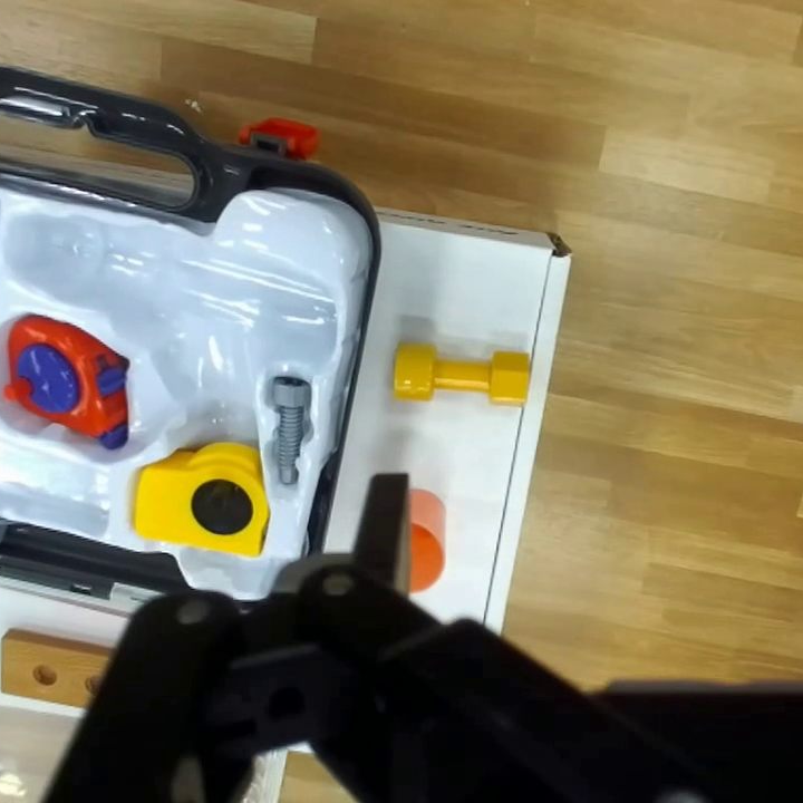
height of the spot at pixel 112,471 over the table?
roughly 6.4 inches
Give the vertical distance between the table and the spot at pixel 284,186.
roughly 5.8 inches
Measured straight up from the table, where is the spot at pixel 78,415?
roughly 6.0 inches
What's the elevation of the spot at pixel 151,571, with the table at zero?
roughly 6.0 inches
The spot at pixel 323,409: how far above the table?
roughly 6.4 inches
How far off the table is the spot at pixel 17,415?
roughly 6.0 inches
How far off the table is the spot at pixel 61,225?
roughly 6.0 inches
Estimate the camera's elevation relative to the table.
roughly 21.0 inches
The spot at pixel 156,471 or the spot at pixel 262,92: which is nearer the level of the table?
the spot at pixel 262,92
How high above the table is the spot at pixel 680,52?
roughly 0.0 inches
